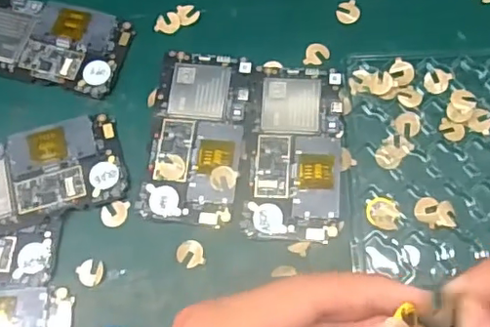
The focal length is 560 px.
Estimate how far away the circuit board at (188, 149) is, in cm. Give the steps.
Opposite edges: (211, 56), (185, 222)
Actual size ≈ 12.0 cm
Apparent size = sqrt((211 - 185)^2 + (222 - 56)^2) = 168 px
Depth = focal length * actual size / apparent size = 560 * 12.0 / 168 = 40.0 cm
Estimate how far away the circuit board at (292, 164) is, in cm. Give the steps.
Opposite edges: (301, 69), (289, 240)
Actual size ≈ 12.1 cm
Apparent size = sqrt((301 - 289)^2 + (240 - 69)^2) = 171 px
Depth = focal length * actual size / apparent size = 560 * 12.1 / 171 = 39.6 cm
